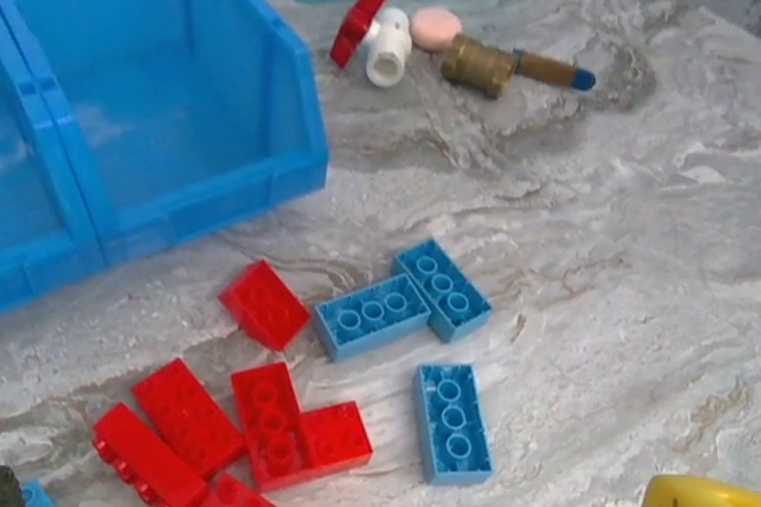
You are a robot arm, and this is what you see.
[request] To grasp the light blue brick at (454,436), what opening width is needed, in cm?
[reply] The span of the light blue brick at (454,436) from edge to edge is 3.6cm.
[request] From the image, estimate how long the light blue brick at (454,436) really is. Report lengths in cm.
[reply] Lengthwise, the light blue brick at (454,436) comes in at around 6.7cm.
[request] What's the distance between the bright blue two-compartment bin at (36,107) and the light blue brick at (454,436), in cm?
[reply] The straight-line distance between the bright blue two-compartment bin at (36,107) and the light blue brick at (454,436) is 28.2cm.
